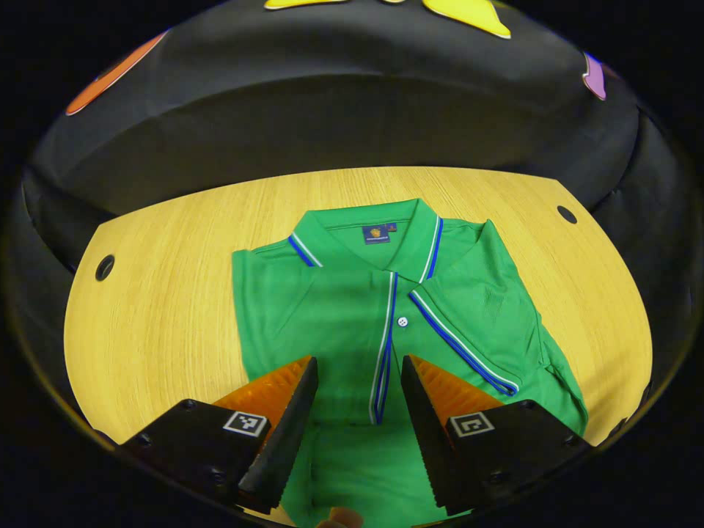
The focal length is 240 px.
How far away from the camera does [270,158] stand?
29.3 cm

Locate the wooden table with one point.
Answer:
(147,308)

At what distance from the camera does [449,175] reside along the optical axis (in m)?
0.336

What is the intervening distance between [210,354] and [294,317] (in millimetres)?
91

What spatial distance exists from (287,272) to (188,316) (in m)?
0.119

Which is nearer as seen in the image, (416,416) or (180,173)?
(416,416)

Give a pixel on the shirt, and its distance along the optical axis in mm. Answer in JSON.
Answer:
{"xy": [338, 323], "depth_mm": 186}

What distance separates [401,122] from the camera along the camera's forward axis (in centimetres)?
26.8

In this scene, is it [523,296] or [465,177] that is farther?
[465,177]

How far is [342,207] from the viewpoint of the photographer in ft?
0.922

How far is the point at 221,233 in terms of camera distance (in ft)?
0.836

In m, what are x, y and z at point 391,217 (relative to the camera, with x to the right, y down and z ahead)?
(0.045, -0.061, 0.261)

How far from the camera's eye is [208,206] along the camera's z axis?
286 mm

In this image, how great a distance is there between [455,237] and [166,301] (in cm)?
33.3

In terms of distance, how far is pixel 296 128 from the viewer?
0.259 meters

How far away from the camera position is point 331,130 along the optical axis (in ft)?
0.886

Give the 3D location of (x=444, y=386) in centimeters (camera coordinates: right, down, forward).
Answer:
(4.7, 7.2, 9.9)

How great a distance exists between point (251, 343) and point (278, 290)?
0.060 metres

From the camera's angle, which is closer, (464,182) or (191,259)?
(191,259)
